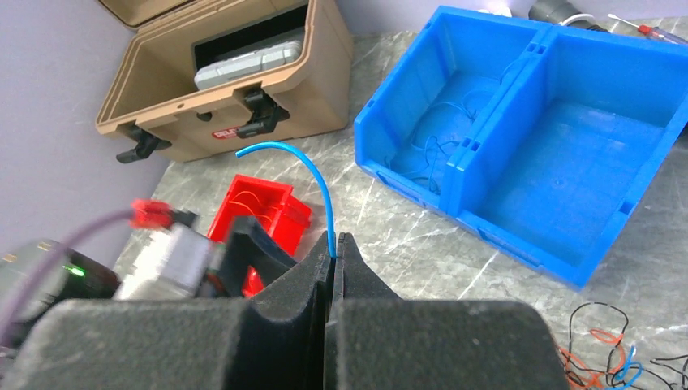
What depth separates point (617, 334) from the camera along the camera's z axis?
0.35 m

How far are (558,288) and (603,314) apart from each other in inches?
1.79

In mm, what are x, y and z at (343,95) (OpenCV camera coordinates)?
(-11, -166, 596)

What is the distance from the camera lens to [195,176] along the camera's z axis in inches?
28.72

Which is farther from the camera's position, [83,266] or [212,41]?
[212,41]

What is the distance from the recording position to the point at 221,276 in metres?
0.26

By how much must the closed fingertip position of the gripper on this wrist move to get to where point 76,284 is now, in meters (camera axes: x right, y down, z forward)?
(-0.167, 0.039, 0.070)

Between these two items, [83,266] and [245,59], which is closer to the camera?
[83,266]

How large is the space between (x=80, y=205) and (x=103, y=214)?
4.6 cm

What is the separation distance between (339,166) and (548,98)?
0.32 meters

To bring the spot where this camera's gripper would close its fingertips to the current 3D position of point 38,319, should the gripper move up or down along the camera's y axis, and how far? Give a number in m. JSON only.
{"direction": "down", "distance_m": 0.054}

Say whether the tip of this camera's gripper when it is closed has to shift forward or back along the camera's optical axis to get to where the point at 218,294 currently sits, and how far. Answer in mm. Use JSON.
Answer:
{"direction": "forward", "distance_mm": 115}

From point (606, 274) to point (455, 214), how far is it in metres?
0.17

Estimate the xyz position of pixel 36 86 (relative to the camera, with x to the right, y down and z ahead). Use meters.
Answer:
(-0.546, -0.186, 0.607)

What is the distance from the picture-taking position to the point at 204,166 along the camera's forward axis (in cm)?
72.9

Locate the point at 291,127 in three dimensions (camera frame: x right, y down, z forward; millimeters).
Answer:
(-100, -113, 601)

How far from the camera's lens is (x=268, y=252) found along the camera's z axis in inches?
11.78

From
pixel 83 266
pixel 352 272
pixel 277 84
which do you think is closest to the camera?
pixel 352 272

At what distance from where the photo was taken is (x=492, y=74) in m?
0.51

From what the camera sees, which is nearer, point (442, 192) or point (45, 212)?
point (442, 192)

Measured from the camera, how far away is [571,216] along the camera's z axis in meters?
0.41

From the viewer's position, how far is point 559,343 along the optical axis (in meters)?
0.37

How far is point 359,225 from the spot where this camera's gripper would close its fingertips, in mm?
376

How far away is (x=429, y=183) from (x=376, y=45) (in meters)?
0.32

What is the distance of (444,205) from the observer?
1.352 feet

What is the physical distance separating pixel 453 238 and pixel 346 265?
1.255 feet

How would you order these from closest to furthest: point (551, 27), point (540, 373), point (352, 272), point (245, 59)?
point (540, 373) → point (352, 272) → point (551, 27) → point (245, 59)
